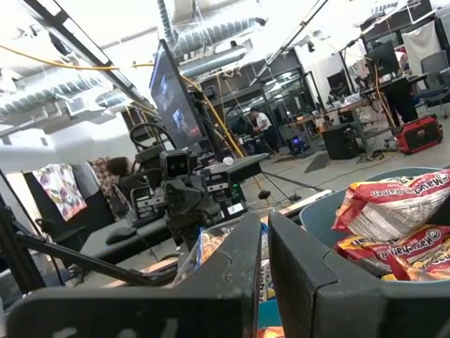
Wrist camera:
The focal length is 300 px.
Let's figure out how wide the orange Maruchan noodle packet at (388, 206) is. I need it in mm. 71
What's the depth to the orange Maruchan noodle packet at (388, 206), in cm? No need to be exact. 35
